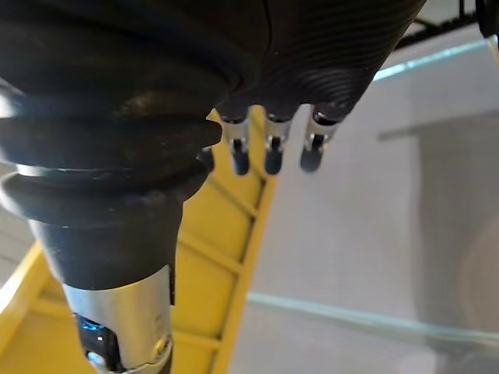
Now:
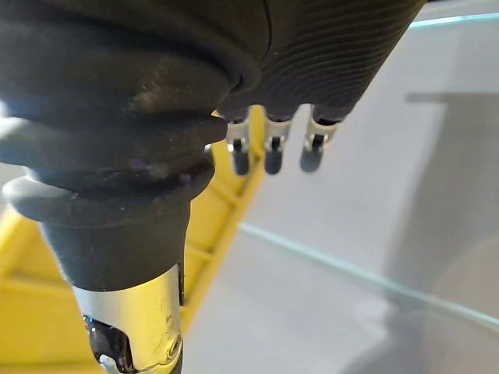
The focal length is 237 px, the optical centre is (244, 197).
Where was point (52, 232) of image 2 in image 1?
on the gripper
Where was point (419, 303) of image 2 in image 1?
[467, 346]
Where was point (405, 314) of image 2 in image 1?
[457, 363]
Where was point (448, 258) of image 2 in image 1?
[480, 285]
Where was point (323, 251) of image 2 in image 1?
[344, 305]
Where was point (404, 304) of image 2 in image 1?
[452, 351]
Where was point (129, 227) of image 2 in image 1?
on the gripper
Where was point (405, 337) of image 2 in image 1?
out of view
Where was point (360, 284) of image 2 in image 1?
[397, 337]
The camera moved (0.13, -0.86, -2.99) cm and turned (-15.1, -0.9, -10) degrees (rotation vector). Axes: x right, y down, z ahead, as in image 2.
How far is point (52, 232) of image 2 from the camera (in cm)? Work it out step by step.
In image 1: it moves with the camera, so can't triangulate
Depth ≈ 5.4 cm
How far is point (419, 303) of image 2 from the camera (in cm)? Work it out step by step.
In image 1: (467, 346)
Lens distortion: small
Corrected for the turn = (467, 346) rotated by (15.1, 0.9, 10) degrees = (423, 302)
Parallax in x = 423 − 419 = 4 px, too small to triangulate
Depth ≈ 69.9 cm
